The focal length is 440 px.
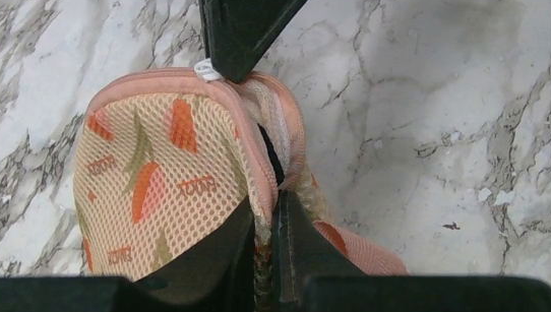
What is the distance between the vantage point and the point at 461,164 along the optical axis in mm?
254

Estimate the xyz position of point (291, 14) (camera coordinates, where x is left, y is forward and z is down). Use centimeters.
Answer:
(-0.6, 15.2, -4.9)

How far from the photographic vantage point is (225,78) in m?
0.158

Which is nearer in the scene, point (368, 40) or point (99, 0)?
point (368, 40)

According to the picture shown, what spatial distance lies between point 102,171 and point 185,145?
0.191 ft

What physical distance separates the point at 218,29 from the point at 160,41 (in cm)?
22.7

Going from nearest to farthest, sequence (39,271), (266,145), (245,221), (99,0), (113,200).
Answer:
(245,221) < (266,145) < (113,200) < (39,271) < (99,0)

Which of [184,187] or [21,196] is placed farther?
[21,196]

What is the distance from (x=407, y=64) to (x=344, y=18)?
6.0cm

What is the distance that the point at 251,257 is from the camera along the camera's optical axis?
0.089 meters

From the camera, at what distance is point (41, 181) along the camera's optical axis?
347mm

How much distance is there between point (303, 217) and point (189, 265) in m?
0.038

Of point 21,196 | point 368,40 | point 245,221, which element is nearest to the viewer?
point 245,221

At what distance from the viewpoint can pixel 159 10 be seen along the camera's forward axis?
0.370m

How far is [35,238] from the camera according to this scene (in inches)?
13.04

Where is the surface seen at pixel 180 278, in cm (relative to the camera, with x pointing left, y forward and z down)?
(1.6, 7.7, 2.1)

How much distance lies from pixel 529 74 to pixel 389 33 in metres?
0.091

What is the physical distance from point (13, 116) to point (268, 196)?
0.338 m

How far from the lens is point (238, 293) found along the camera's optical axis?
0.222 feet

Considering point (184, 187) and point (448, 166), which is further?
point (448, 166)

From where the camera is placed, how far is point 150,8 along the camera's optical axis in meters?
0.373

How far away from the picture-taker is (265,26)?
0.152m

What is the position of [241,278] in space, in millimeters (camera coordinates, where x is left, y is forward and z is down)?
(6, 77, 21)
